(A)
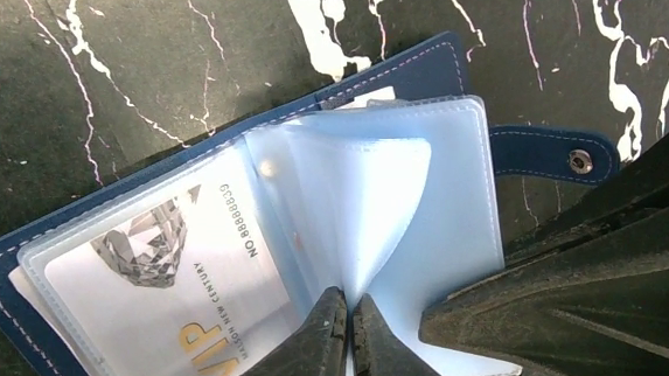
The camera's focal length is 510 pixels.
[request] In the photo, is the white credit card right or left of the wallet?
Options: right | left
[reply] left
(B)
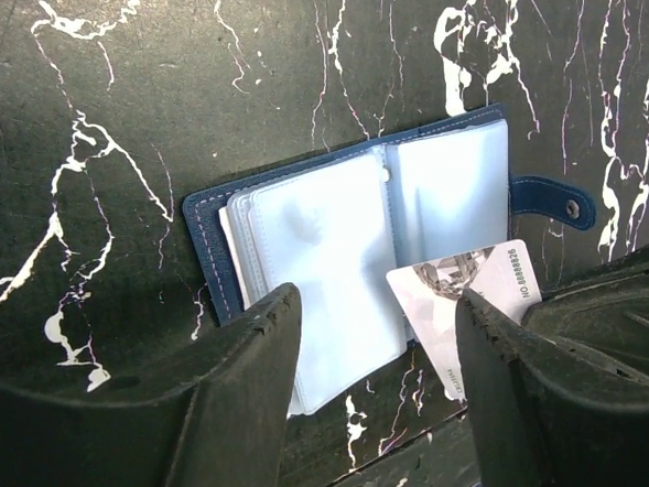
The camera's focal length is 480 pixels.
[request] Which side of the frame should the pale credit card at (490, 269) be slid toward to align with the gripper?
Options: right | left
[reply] left
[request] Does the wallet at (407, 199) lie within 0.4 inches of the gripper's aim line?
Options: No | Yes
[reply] No
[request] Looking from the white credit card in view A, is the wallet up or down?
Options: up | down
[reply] up
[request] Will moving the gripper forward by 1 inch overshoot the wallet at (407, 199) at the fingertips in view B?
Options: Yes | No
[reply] No
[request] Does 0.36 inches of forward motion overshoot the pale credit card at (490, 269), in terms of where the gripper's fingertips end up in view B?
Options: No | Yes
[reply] No
